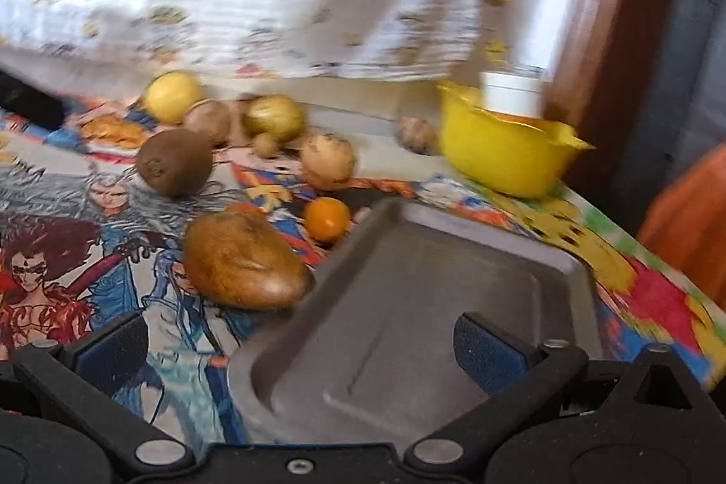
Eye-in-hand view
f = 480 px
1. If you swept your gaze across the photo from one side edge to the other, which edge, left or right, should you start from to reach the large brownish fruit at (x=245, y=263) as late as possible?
Right
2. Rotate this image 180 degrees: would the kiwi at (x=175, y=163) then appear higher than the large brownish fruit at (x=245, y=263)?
No
